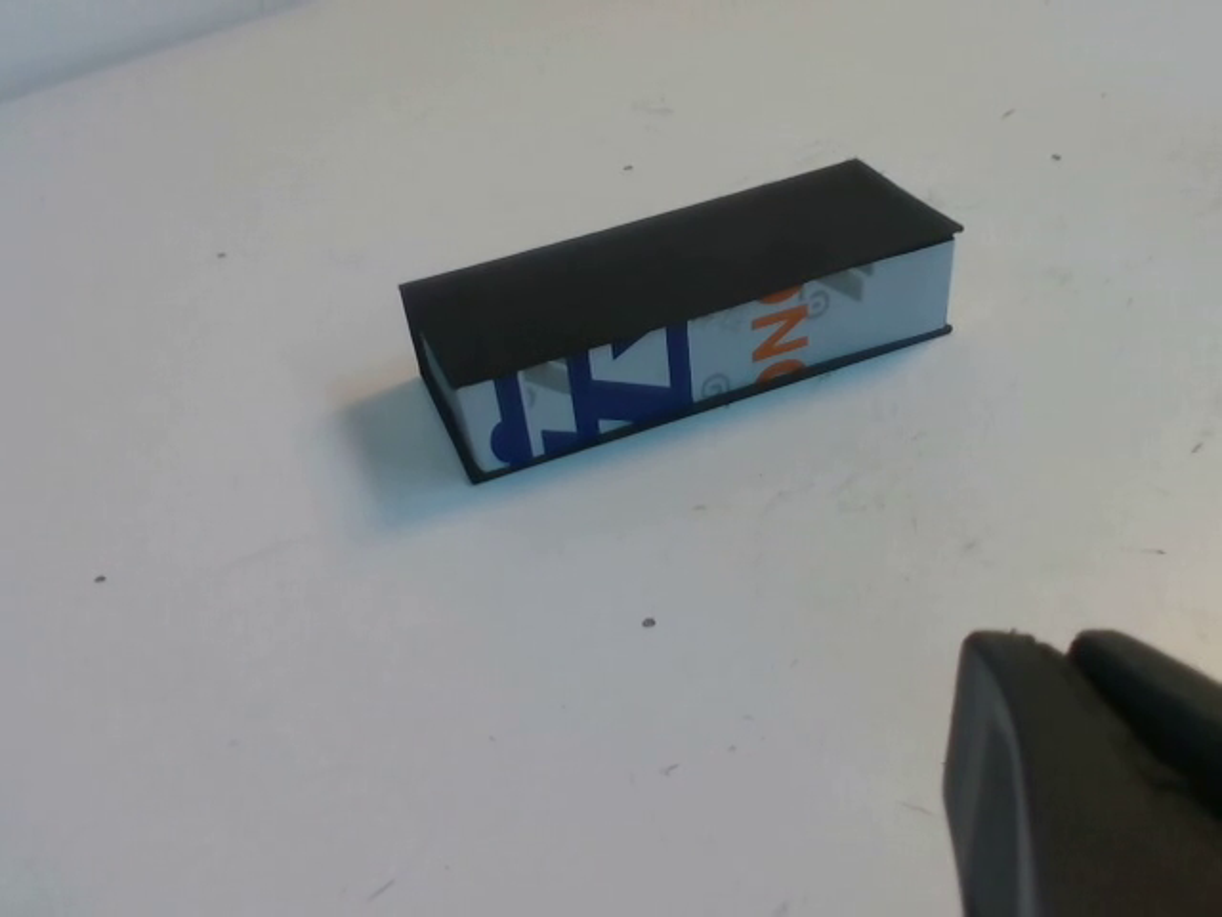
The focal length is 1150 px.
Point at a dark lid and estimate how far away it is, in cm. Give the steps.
Pixel: (503, 316)
Endpoints: (425, 337), (918, 201)
Size in pixels = sqrt((918 - 425)**2 + (337 - 201)**2) = 511 px
Real size ~ 16.3 cm
Depth = focal length * real size / size in pixels = 1150 * 16.3 / 511 = 36.7 cm
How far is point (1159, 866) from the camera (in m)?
0.072
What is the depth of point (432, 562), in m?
0.324
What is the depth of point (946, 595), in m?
0.285
